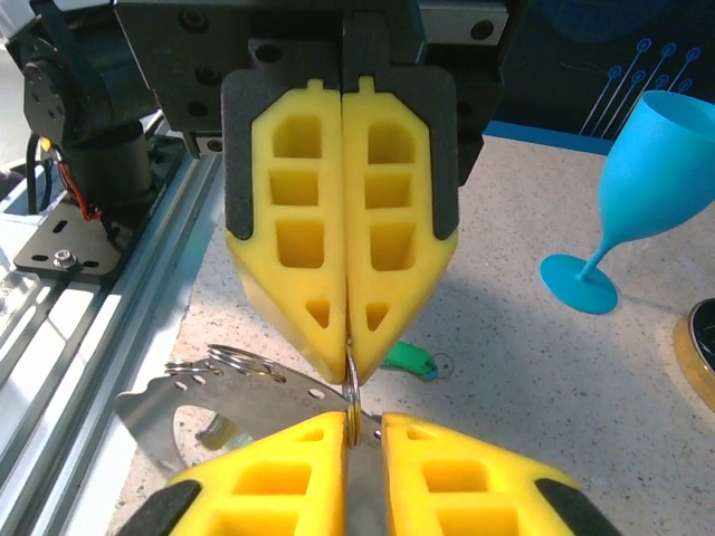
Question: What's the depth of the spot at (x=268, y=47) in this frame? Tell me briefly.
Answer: Roughly 4.1 inches.

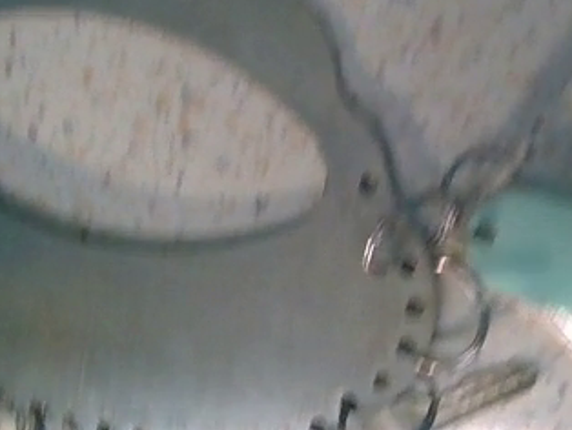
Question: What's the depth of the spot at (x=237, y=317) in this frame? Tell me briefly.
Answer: Roughly 6.7 inches.

